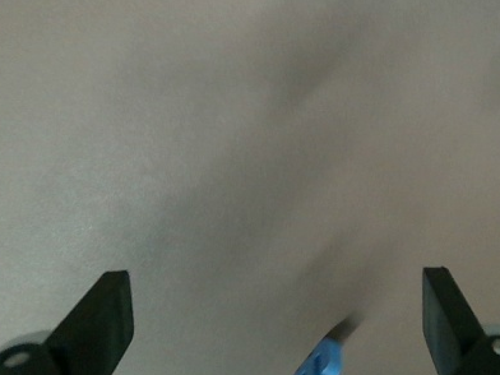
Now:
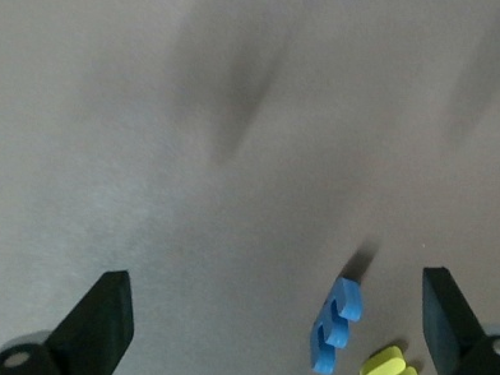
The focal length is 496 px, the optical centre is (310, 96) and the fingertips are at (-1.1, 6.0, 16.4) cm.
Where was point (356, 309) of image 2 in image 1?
[336, 369]
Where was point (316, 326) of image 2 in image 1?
[299, 373]
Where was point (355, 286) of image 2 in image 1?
[338, 348]
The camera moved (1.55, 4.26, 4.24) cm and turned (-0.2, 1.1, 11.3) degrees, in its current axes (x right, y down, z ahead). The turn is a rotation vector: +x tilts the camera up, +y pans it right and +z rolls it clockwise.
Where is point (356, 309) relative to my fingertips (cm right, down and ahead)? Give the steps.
Same point in image 1: (336, 369)
Lens distortion: small
Without the rotation = (336, 369) rotated by (0.2, -1.1, -11.3) degrees = (379, 357)
Parallax in y = 357 − 309 = 48 px
Pixels from centre = 357 − 96 = 261 px
Depth = (focal length × move down − pixels from centre × move ahead) ÷ parallax = (496 × 4.26 − 261 × 4.24) ÷ 48 = (2112.96 − 1106.64) ÷ 48 = 1006.32 ÷ 48 = 21.0 cm
Right of the camera = (x − centre x) × depth ÷ focal length = (356 − 310) × 21.0 ÷ 496 = 1.9 cm
Down from the camera = (y − centre y) × depth ÷ focal length = (309 − 96) × 21.0 ÷ 496 = 9.0 cm
From the fingertips = (right, down, depth) − fingertips = (1.9, 9.0, 21.0) − (-1.1, 6.0, 16.4) = (3.0, 3.0, 4.6) cm
Between the fingers? no
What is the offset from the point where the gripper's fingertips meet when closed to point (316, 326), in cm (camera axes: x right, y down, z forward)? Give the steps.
Same point in image 1: (299, 373)
Lens distortion: small
Without the rotation = (299, 373) rotated by (0.2, -1.1, -11.3) degrees = (344, 368)
Parallax in y = 368 − 326 = 42 px
Pixels from centre = 368 − 96 = 272 px
Depth = (focal length × move down − pixels from centre × move ahead) ÷ parallax = (496 × 4.26 − 272 × 4.24) ÷ 42 = (2112.96 − 1153.28) ÷ 42 = 959.68 ÷ 42 = 22.8 cm
Right of the camera = (x − centre x) × depth ÷ focal length = (316 − 310) × 22.8 ÷ 496 = 0.3 cm
Down from the camera = (y − centre y) × depth ÷ focal length = (326 − 96) × 22.8 ÷ 496 = 10.6 cm
From the fingertips = (right, down, depth) − fingertips = (0.3, 10.6, 22.8) − (-1.1, 6.0, 16.4) = (1.4, 4.6, 6.4) cm
Between the fingers? no
